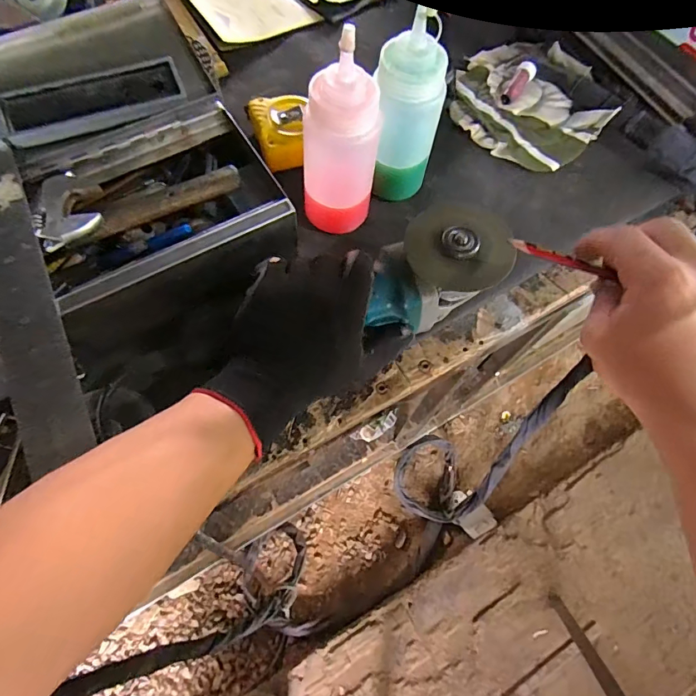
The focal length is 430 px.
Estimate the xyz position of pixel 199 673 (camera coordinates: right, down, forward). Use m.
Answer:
(-0.342, 0.748, 0.993)

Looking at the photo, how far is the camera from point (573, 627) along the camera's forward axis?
2.766 ft

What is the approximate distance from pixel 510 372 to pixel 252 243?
947mm

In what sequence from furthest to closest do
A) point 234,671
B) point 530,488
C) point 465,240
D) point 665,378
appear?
point 530,488
point 234,671
point 465,240
point 665,378

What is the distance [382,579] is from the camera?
3.592 feet

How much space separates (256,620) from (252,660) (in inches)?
8.19

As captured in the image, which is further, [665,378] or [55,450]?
[55,450]

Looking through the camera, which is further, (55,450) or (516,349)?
(516,349)

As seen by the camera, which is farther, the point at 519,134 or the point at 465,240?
the point at 519,134

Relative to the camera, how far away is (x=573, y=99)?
524 millimetres

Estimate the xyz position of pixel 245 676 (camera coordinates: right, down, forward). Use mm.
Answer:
(-236, 759, 997)

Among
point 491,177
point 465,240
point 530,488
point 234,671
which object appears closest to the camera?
point 465,240

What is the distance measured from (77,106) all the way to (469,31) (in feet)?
1.769

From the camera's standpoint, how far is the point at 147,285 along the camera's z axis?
0.375 metres

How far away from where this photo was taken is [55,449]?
0.934ft

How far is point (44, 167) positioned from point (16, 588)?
1.060 feet

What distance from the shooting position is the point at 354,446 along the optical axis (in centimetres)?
105.3

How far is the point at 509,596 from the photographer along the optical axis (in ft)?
3.420

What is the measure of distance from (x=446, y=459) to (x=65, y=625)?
1.089 meters

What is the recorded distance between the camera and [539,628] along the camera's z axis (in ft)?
3.307

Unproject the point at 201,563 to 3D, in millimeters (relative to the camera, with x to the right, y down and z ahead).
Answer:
(-322, 474, 951)

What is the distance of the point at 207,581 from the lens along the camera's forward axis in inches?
41.52

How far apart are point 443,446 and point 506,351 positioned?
315 mm
